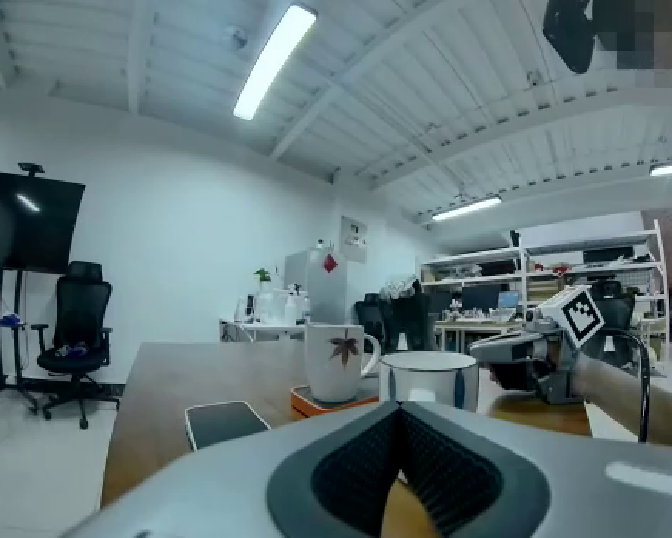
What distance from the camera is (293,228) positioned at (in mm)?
3016

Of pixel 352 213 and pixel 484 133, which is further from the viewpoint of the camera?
pixel 352 213

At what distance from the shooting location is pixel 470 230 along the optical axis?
3936 mm

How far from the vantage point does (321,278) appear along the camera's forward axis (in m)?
2.454

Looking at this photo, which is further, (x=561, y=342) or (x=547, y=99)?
(x=547, y=99)

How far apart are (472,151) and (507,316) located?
2.237 meters

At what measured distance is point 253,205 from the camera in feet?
9.085

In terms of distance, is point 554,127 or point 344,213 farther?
point 344,213

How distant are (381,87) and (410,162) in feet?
4.251

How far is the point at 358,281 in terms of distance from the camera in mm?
3332

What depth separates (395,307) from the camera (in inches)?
83.83

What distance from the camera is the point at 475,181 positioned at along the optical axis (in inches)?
122.90

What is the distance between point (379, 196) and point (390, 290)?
7.702ft

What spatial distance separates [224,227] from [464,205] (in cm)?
324.6

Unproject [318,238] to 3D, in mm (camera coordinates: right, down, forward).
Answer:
(-243, -417, 3207)

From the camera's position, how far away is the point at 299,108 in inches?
93.42

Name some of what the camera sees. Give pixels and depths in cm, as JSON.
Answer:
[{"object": "leaf mug", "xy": [338, 361], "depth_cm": 26.6}, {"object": "striped cup", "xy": [429, 376], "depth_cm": 12.7}]

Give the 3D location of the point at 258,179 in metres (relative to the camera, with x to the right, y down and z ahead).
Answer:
(-0.973, -1.087, 2.837)
